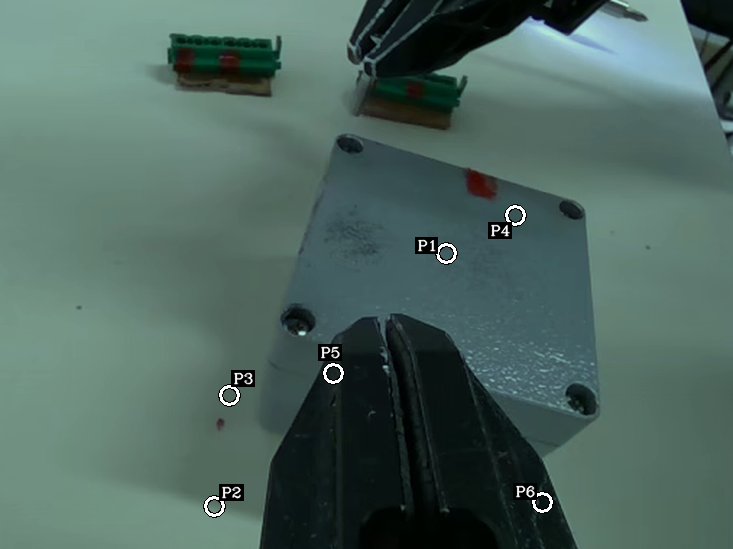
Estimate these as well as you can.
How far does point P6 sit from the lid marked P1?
3.6 in
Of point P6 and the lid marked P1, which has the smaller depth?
point P6
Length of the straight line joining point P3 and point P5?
3.4 in
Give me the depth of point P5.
3.0 in
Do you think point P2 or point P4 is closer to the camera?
point P2
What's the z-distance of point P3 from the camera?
6.0 in
